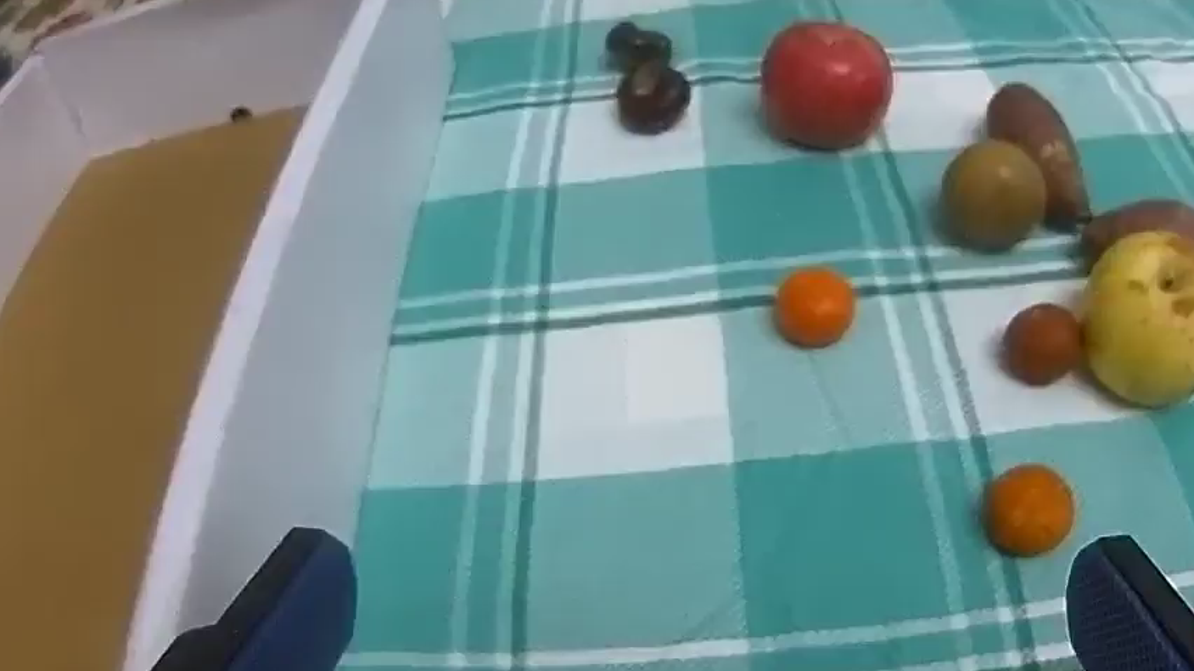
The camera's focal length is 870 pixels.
What gripper opening do I need for the red apple seen at <830, 81>?
approx. 6.5 cm
How far off is the red apple seen at <830, 81> from whoever took this picture?
approx. 40.9 cm
Quick check: how far is the red apple seen at <830, 81> from the green-brown round fruit seen at <994, 189>?
approx. 10.0 cm
What distance separates the green-brown round fruit seen at <994, 189> from the camera?
approx. 35.8 cm
